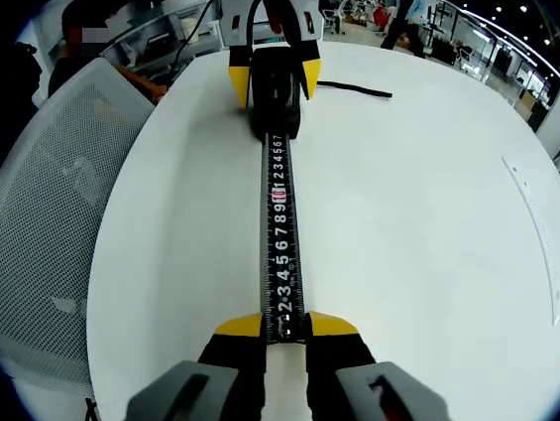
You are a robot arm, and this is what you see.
Given 0.08 metres, is point [405, 265] nearer the camera than that?
A: No
B: Yes

A

Given 0.3 metres, is point [292, 269] nearer the camera than that?
A: No
B: Yes

B

Given 0.2 metres, is point [209, 338] nearer the camera than that?
A: No
B: Yes

B

Given 0.13 metres, is point [147, 193] nearer the camera than that?
A: No
B: Yes

A

Given 0.05 metres, is point [451, 278] nearer the camera than that?
A: Yes
B: No

B

Given 0.1 metres, is point [446, 134] nearer the camera than that?
A: Yes
B: No

B

If I drew a straight line from point [446, 134] to point [292, 269], how long would it be?
A: 0.28 metres
B: 0.16 metres

A

Judging from the image, how far is point [405, 265] from point [349, 70]?
A: 3.45 metres
B: 1.59 metres
C: 0.34 metres
D: 0.74 metres

C

